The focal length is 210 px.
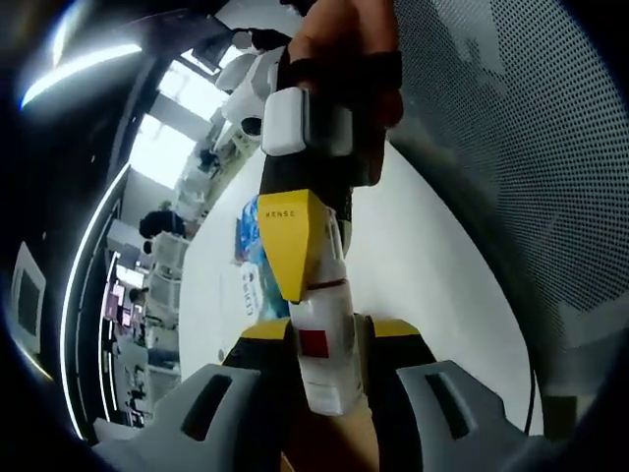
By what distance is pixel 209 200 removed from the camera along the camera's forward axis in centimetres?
382.7

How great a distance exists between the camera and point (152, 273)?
206.2cm

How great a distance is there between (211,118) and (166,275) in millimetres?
3617

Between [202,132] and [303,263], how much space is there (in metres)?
5.534

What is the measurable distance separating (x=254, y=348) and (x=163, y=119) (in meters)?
5.889

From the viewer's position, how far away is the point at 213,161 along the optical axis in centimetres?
413.8

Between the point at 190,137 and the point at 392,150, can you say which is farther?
the point at 190,137

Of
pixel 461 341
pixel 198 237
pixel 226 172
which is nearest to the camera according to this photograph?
pixel 461 341

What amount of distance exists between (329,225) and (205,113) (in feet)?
17.973

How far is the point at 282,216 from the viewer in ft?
0.271

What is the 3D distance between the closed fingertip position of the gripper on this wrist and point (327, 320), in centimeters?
3.5

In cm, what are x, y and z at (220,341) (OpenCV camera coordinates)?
(-27.6, 30.4, 45.2)

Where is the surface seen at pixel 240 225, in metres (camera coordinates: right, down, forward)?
(-0.187, -0.007, 0.446)

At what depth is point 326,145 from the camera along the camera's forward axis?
8.7cm

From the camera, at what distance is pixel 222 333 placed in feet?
1.501

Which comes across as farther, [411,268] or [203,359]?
[203,359]

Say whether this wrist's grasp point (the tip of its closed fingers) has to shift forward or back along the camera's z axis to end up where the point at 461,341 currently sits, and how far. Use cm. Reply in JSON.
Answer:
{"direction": "forward", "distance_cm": 3.0}

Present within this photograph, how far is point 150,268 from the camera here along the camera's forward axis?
2.317m

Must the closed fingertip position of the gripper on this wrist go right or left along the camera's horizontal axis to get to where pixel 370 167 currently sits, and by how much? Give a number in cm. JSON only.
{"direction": "right", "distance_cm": 3.2}

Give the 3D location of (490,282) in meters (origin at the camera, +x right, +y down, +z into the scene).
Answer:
(0.171, 0.055, 0.156)

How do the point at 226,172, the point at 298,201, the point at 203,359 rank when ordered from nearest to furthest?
the point at 298,201 < the point at 203,359 < the point at 226,172

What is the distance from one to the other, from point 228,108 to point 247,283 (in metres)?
0.272

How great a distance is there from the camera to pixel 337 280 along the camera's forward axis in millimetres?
99

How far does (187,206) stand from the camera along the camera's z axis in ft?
11.293

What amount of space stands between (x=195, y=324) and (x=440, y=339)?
2.629 feet

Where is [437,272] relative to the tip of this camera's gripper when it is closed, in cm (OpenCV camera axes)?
(12.9, -0.2, 7.8)

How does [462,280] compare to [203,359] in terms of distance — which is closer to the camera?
[462,280]
